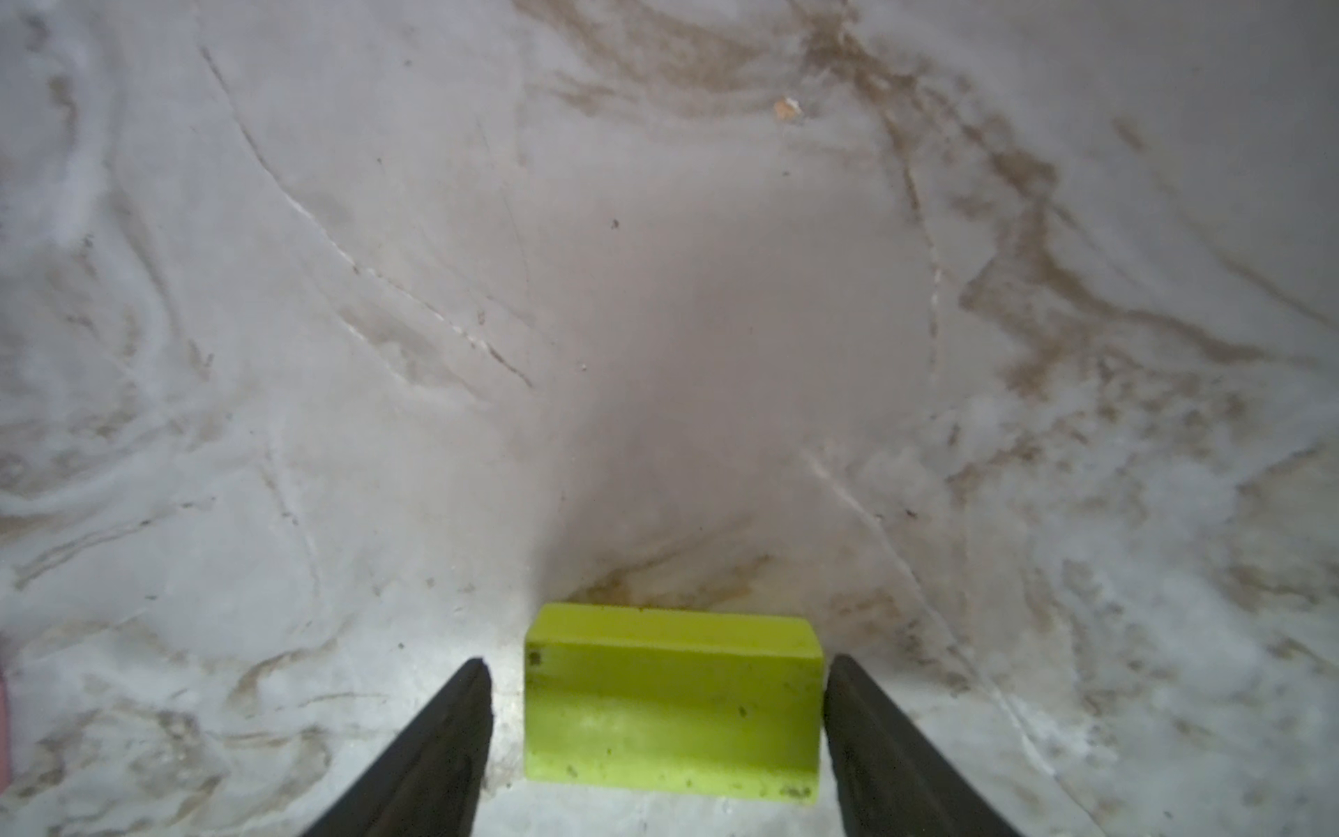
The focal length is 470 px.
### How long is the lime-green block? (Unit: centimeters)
5.7

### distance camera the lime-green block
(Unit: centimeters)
9.1

